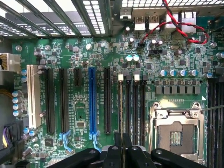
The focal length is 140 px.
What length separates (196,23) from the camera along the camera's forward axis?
0.586 ft

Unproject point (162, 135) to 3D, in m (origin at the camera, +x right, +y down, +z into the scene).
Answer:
(0.072, 0.070, 0.193)

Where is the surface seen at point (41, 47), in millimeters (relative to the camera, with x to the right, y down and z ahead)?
(-100, -54, 194)

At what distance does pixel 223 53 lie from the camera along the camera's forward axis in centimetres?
18.1

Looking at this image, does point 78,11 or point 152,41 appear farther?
point 152,41

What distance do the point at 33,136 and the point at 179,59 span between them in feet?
0.780

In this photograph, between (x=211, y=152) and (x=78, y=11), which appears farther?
(x=211, y=152)

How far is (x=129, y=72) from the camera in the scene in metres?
0.192

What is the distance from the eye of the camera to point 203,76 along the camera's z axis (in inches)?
7.44

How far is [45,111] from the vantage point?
0.193 metres

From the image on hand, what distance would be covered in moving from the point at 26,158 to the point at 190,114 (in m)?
0.242

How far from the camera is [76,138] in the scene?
0.199 meters

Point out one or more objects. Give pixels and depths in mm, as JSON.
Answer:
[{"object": "ram", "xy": [120, 105], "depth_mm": 192}]

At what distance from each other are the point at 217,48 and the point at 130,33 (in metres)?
0.121

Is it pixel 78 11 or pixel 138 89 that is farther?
pixel 138 89

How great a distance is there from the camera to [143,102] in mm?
192

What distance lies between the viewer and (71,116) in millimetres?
198

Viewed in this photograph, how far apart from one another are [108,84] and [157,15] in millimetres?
106
